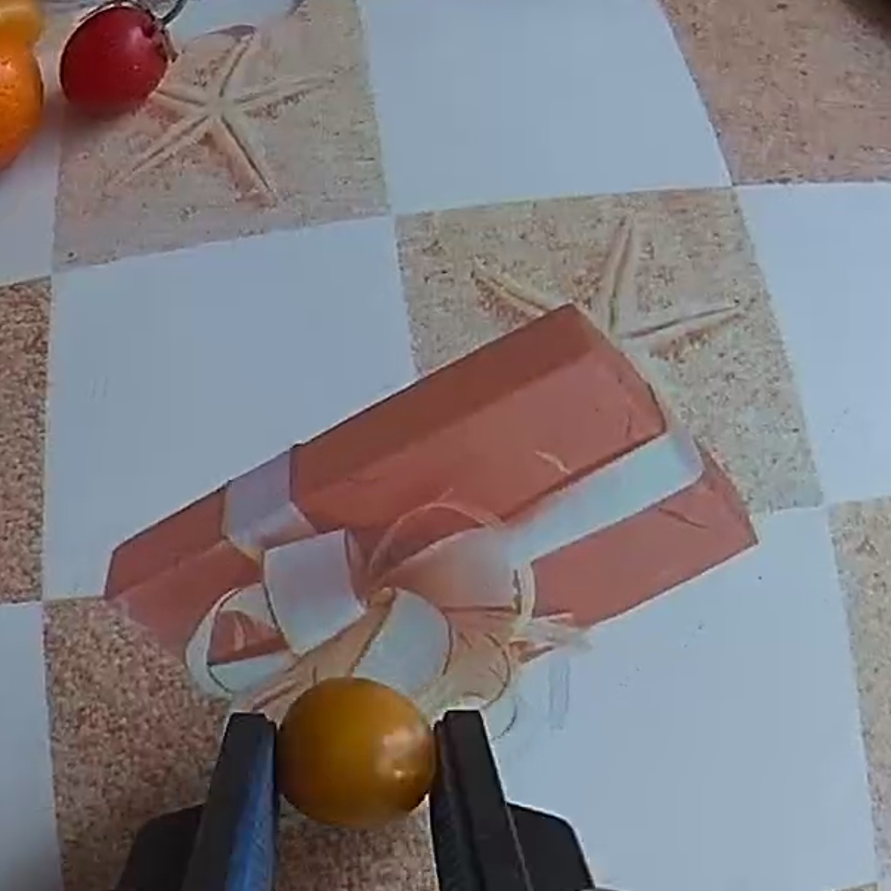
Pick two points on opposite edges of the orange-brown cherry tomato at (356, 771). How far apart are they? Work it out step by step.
Actual span ≈ 2.0 cm
Edge pixels: (356, 677), (356, 829)
Span in the image = 829 − 677 = 152 px
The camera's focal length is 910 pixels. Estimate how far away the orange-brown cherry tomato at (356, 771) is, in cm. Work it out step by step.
Depth = focal length × actual span ÷ span in the image = 910 × 2.0 ÷ 152 = 12.0 cm
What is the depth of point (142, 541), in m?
0.15
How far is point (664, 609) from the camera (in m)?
0.14
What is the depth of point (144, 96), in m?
0.17
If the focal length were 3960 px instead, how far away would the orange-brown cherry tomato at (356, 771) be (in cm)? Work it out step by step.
Depth = focal length × actual span ÷ span in the image = 3960 × 2.0 ÷ 152 = 52.1 cm
